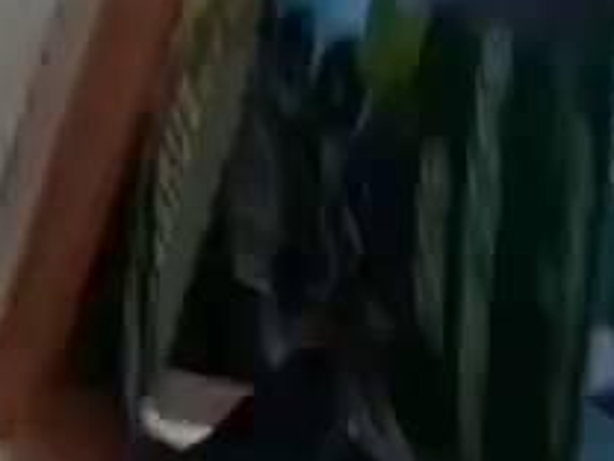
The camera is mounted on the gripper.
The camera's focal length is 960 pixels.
Prompt: Distance of the spot at x=273, y=205 from the lens?
Response: Around 4.0 in

Prompt: Please tell me the depth of the dark green-and-black packet at x=541, y=172 as seen from the camera.
Response: Around 3.0 in

Prompt: Please estimate how far the dark green-and-black packet at x=541, y=172 lies from the spot at x=302, y=267.
Response: Around 1.2 in

Prompt: Estimate, in the real 3D scene, the distance from the spot at x=131, y=60 to the spot at x=45, y=438.
Response: Around 1.8 in

